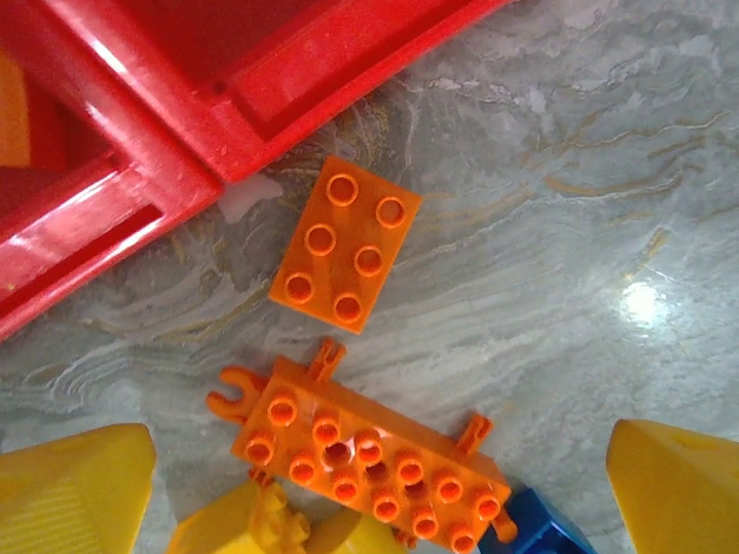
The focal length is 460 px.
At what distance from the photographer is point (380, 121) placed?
0.15 m

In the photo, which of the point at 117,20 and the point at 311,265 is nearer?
the point at 117,20

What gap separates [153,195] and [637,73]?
0.16 m

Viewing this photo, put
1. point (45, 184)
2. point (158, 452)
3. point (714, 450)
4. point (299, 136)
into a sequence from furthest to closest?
1. point (158, 452)
2. point (45, 184)
3. point (299, 136)
4. point (714, 450)

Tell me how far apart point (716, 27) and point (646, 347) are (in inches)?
4.61

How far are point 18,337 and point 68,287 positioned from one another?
2.13 inches

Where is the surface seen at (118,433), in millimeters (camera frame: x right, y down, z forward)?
(-46, 29, 85)

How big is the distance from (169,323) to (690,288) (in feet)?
0.64

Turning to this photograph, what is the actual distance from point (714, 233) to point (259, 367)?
17.8 cm

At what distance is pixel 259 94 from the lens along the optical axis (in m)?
0.11

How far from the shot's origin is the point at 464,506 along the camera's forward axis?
0.538 ft

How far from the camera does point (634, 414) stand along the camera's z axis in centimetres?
18.5

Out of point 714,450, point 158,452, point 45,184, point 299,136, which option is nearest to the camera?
point 714,450

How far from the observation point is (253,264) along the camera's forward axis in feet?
0.52

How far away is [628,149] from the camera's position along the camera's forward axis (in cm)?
16.4

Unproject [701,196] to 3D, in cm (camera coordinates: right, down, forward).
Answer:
(12.4, -3.0, 17.0)

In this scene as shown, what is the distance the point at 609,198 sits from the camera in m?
0.17

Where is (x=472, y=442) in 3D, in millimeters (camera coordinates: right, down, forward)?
(39, 62, 173)

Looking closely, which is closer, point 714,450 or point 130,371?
point 714,450

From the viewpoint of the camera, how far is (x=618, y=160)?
0.17 meters

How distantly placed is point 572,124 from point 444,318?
8.2 centimetres

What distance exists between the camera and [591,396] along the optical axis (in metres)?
0.18

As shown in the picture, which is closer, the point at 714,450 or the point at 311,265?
the point at 714,450
